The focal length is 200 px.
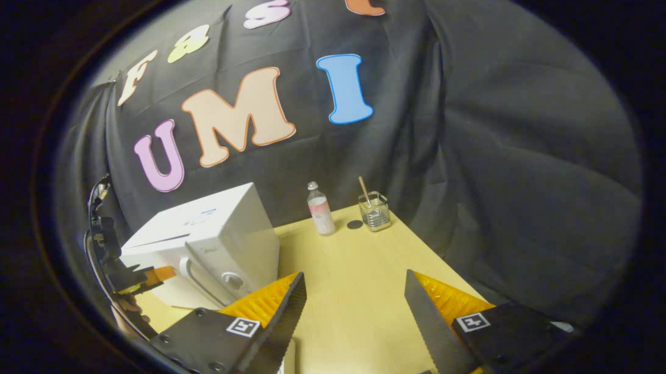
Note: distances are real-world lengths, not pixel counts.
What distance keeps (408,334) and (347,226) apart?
446mm

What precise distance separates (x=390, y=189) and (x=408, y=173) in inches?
4.27

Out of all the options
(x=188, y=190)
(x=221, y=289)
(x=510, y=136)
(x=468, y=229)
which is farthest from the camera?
(x=468, y=229)

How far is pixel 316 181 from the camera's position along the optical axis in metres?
0.71

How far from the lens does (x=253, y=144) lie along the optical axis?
61.5cm

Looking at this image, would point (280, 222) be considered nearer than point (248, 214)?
No

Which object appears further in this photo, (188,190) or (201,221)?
(188,190)

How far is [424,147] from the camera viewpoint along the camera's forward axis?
72.8 centimetres

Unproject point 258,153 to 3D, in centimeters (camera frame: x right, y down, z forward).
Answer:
(-25.6, -13.3, 63.0)

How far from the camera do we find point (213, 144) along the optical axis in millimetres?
579

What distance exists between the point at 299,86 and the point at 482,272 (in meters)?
1.20

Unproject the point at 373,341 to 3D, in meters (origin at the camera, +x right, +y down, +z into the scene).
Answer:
(0.062, 0.303, 0.232)

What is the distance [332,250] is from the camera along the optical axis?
1.774 ft

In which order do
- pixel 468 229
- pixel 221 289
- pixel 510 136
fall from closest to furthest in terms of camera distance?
pixel 221 289 < pixel 510 136 < pixel 468 229

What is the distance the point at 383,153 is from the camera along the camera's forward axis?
0.70 metres

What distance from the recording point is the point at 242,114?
56.5 centimetres

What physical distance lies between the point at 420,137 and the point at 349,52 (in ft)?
1.55

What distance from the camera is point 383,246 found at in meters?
0.50

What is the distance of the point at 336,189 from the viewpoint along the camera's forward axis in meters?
0.74

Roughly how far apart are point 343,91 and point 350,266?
24.23 inches

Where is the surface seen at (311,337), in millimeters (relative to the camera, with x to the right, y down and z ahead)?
(-51, 320, 263)

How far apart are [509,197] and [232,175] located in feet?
3.26

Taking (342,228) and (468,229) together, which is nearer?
(342,228)
